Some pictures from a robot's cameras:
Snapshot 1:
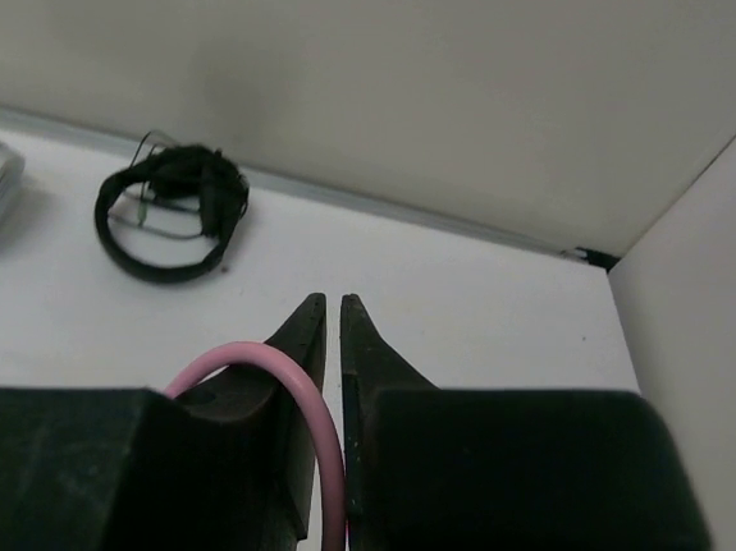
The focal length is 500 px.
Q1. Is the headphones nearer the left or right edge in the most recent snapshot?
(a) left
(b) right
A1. a

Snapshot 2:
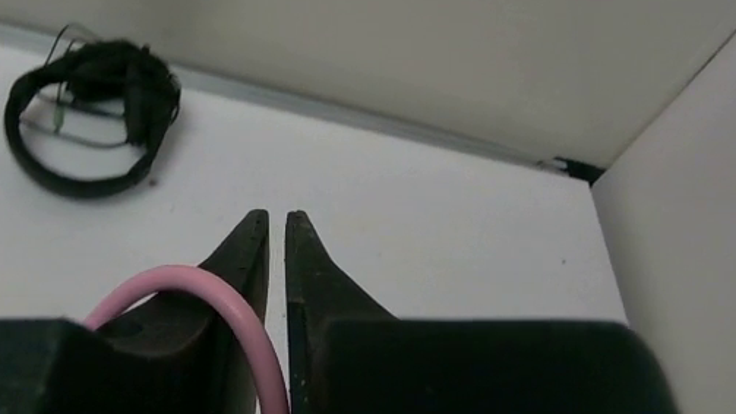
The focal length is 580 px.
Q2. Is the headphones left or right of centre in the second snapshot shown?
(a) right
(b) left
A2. b

